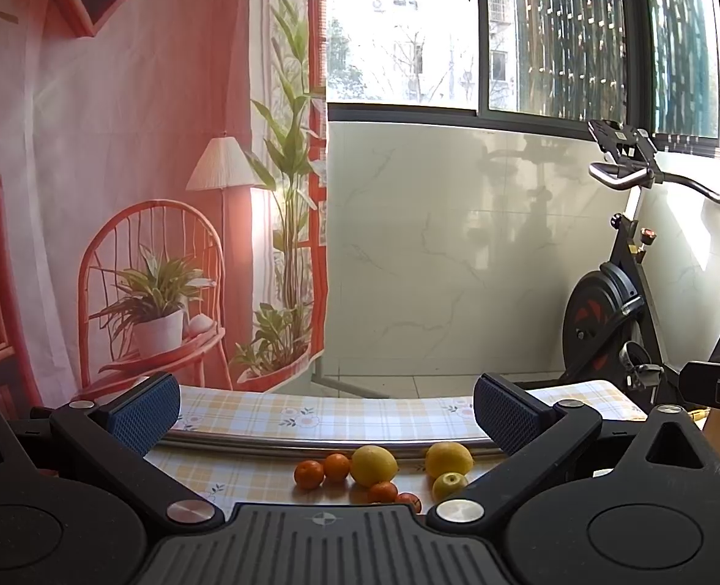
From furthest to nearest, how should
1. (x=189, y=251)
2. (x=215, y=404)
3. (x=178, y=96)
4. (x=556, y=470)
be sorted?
(x=189, y=251), (x=178, y=96), (x=215, y=404), (x=556, y=470)

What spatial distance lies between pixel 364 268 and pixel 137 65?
1094 mm

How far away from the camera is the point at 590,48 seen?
1629mm

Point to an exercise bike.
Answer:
(615, 302)

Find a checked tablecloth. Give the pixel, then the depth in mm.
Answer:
[273,415], 714 mm

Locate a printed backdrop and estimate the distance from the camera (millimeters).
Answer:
(89, 161), 691 millimeters

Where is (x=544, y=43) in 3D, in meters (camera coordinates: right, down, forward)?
(0.814, -1.045, 1.640)

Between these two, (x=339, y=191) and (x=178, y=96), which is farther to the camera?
(x=339, y=191)

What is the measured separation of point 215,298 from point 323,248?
1.620 ft

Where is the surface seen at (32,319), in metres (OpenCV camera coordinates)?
(-0.555, 0.053, 0.635)

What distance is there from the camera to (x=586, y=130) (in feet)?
5.240

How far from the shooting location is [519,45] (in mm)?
1632

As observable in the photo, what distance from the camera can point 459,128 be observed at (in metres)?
1.555

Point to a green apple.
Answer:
[448,484]

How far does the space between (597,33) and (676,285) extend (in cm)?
115.1

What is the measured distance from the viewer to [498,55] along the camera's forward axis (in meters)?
1.603

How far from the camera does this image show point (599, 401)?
754 millimetres

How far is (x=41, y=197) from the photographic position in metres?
0.614

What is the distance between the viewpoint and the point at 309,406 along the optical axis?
75.0 centimetres

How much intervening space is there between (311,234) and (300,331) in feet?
0.996

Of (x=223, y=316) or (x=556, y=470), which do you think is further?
(x=223, y=316)
